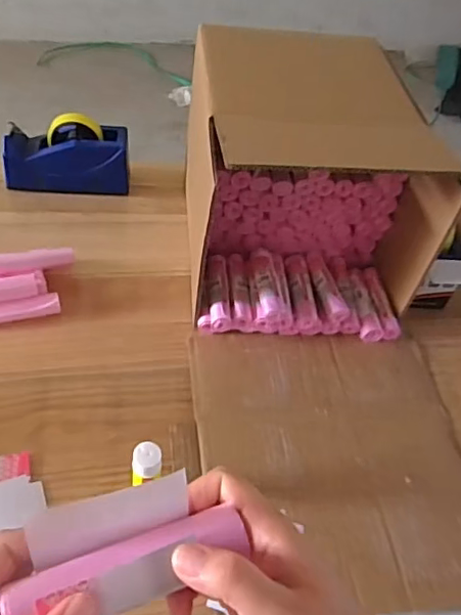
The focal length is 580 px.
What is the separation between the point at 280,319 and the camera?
2.560 ft

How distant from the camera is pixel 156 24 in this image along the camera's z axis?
7.424 ft

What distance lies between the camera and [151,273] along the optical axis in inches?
35.01

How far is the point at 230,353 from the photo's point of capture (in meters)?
0.798

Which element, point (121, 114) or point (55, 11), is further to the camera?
point (55, 11)

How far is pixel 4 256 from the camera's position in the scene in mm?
790

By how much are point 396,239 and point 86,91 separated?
1.519 m

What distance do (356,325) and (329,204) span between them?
0.578ft

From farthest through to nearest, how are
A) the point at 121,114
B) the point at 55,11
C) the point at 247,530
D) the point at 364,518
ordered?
the point at 55,11 → the point at 121,114 → the point at 364,518 → the point at 247,530

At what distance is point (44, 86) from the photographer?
2.029 m

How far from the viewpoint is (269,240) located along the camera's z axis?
0.849 m

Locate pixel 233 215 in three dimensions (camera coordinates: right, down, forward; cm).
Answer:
(0.4, -13.0, 81.8)

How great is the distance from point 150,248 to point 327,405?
37.6 cm

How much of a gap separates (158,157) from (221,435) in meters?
1.169

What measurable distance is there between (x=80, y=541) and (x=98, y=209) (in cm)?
77.0

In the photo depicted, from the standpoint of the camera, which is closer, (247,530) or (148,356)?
(247,530)

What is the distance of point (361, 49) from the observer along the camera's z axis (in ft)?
2.927

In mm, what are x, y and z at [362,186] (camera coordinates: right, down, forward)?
(182, -167, 807)

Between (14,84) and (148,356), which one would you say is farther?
(14,84)

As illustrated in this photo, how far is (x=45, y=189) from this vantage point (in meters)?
0.929

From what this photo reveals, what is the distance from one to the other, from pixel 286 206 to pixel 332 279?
127 mm

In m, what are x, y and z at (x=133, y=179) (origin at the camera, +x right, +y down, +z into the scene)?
(-0.173, -0.228, 1.027)

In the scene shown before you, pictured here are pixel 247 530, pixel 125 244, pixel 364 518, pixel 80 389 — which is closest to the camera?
pixel 247 530
